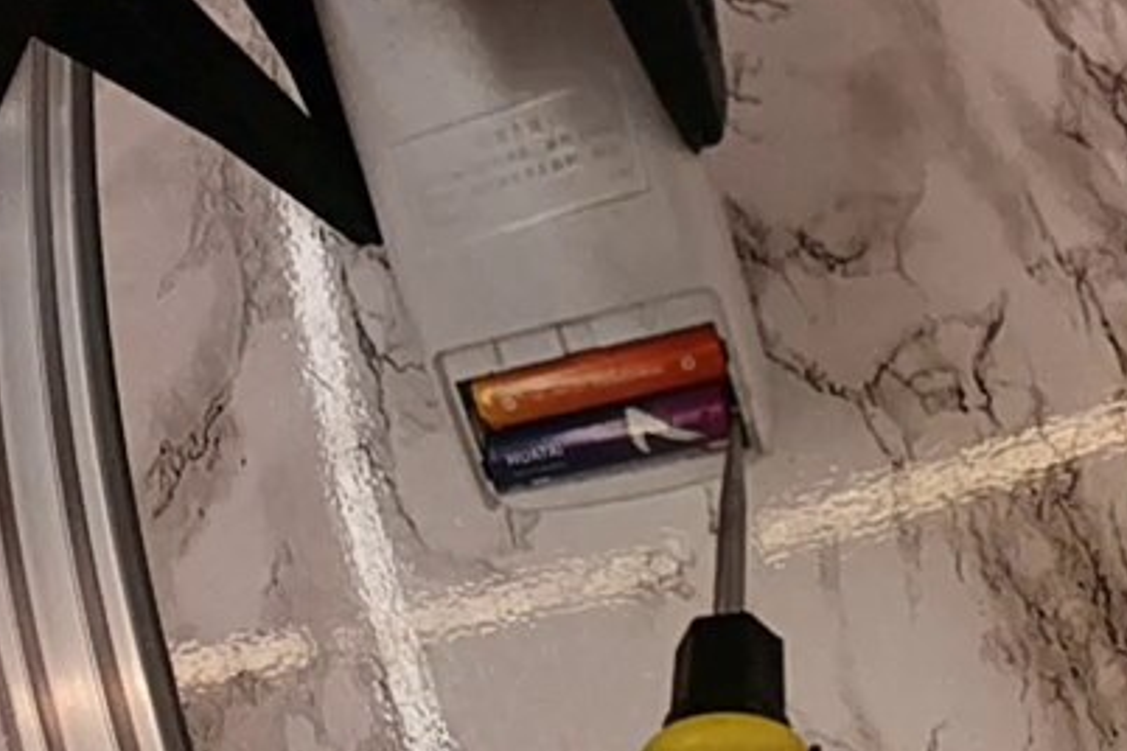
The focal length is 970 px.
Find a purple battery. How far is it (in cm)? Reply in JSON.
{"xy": [682, 421], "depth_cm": 15.6}
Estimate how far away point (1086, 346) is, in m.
0.250
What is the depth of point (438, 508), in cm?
24.5
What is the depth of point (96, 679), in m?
0.236
